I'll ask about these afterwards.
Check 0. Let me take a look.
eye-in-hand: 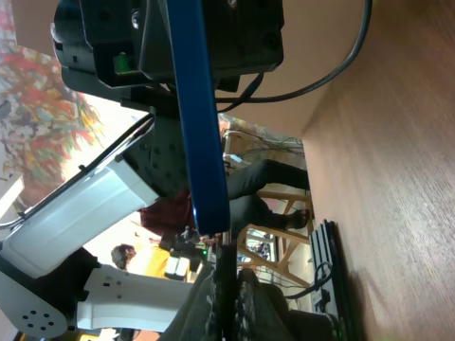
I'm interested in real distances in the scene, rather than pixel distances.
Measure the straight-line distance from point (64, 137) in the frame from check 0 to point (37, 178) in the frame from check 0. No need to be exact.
0.7 meters
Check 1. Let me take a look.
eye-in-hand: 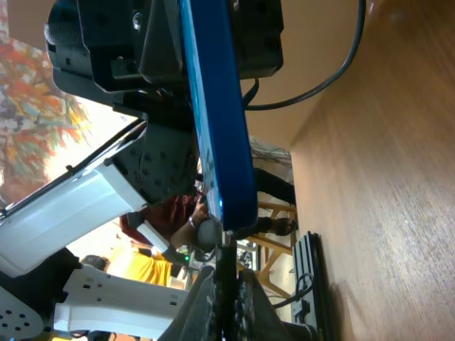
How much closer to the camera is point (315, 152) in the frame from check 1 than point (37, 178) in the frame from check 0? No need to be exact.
2.6 meters
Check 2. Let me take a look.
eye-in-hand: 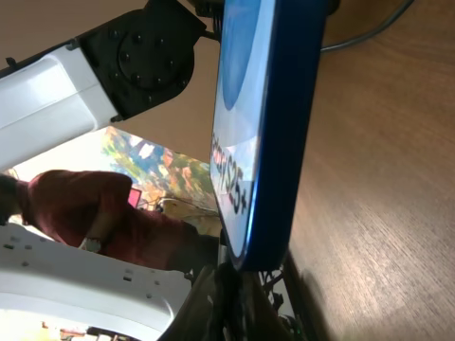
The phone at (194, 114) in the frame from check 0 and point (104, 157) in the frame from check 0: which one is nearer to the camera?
the phone at (194, 114) in the frame from check 0
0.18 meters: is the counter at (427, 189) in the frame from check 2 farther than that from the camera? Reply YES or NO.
YES
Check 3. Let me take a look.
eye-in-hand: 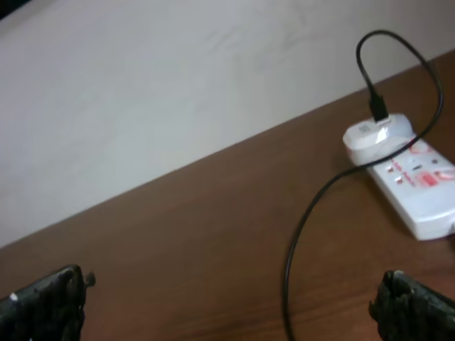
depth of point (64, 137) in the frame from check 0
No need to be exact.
3.0 meters
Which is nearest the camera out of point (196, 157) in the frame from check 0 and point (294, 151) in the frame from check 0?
point (196, 157) in the frame from check 0
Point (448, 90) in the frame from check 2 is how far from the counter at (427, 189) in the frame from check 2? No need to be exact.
0.1 meters
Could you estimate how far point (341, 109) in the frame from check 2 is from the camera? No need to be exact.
0.5 meters
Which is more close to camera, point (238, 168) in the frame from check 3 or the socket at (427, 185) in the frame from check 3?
the socket at (427, 185) in the frame from check 3
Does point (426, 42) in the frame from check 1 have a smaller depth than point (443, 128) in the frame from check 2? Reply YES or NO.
NO
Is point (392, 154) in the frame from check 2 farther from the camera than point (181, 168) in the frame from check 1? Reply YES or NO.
YES
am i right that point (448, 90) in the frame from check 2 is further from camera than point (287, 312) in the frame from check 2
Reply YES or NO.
NO
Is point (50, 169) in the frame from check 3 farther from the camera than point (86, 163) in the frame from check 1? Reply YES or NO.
YES
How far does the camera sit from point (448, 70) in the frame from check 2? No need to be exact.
0.3 meters
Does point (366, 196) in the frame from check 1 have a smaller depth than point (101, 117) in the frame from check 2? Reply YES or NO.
NO
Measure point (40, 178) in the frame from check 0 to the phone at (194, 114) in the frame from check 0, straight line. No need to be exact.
3.8 meters
